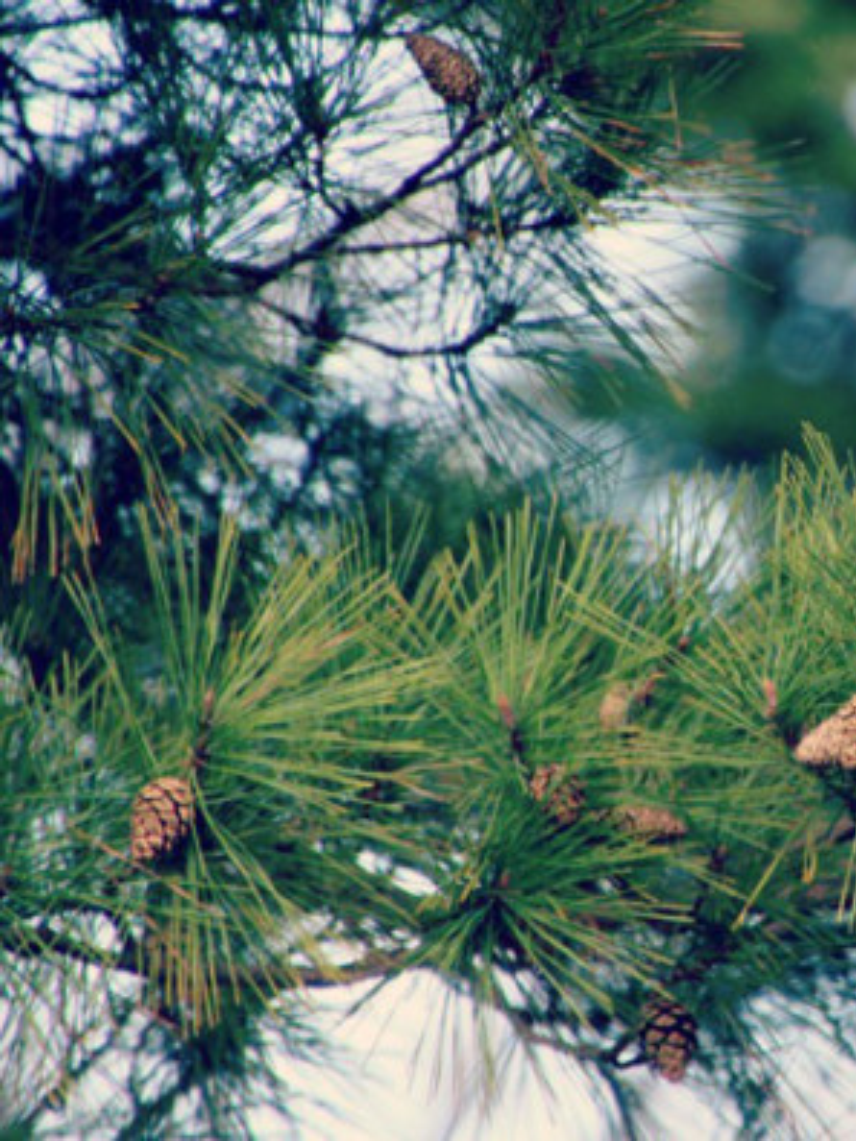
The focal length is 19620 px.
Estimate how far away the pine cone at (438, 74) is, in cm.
880.9
